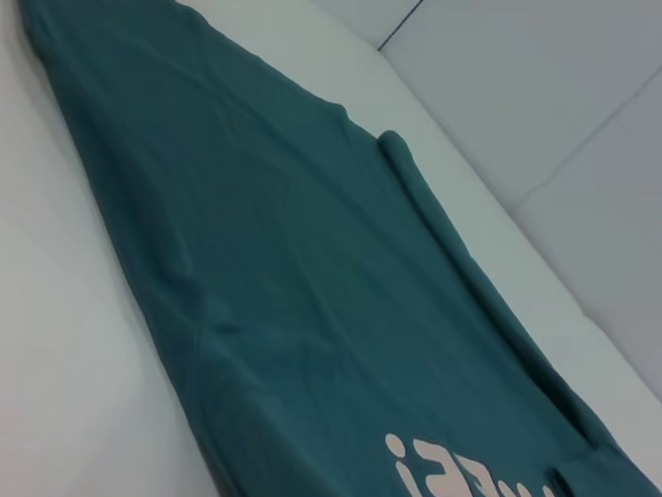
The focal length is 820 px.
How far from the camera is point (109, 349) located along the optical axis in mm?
316

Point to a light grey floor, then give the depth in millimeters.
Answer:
[617, 89], 1094 millimeters

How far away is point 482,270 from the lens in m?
0.819

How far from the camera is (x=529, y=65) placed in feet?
3.888

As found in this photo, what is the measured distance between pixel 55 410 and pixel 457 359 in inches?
13.79

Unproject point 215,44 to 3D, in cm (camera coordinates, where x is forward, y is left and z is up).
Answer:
(71.2, 10.1, 17.8)

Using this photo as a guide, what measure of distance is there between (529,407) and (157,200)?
1.062 feet

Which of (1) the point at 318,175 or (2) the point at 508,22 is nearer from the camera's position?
(1) the point at 318,175

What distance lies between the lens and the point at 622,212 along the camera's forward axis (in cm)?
104.7

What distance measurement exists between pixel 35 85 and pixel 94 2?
17.0cm

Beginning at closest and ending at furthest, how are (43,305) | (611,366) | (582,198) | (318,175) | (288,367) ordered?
(43,305) → (288,367) → (318,175) → (611,366) → (582,198)

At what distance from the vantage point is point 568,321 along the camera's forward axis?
0.926 meters

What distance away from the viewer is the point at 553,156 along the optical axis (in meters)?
1.126

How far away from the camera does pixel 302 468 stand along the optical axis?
0.304 meters

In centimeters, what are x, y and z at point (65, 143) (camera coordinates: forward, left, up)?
(40.7, 13.4, 5.3)

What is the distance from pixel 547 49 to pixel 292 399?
927 mm

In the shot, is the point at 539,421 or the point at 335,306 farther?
the point at 539,421

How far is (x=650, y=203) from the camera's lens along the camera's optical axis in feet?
3.373
